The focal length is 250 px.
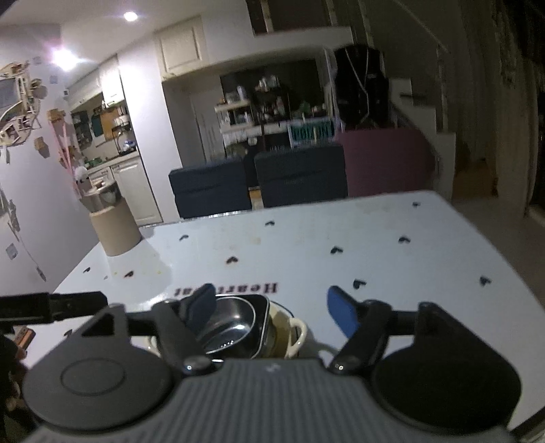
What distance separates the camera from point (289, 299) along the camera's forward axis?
433mm

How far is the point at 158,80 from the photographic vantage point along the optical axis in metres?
1.797

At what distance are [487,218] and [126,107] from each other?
12.398 ft

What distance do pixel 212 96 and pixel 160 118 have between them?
24.81 inches

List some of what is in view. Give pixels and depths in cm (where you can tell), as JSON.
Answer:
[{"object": "cream dish", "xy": [290, 327], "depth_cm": 29.4}, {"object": "square steel bowl", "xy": [235, 327]}]

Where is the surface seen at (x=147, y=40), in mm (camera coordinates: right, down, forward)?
(-1132, -1728, 1576)

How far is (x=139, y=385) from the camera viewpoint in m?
0.043

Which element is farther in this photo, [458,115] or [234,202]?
[458,115]

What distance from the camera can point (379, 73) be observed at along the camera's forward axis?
1.618 m

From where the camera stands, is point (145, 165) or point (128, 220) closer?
point (128, 220)

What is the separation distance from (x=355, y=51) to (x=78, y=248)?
7.624 ft

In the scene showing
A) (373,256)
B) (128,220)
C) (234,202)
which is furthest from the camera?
(234,202)

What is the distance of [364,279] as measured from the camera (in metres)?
0.432

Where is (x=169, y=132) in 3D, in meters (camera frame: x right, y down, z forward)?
(-0.945, -0.914, 2.056)

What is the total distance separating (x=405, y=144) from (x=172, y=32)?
219.8 centimetres

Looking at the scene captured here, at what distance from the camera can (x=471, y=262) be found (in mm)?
387

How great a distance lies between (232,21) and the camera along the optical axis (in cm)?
150.8

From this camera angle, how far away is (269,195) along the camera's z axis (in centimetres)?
111.0
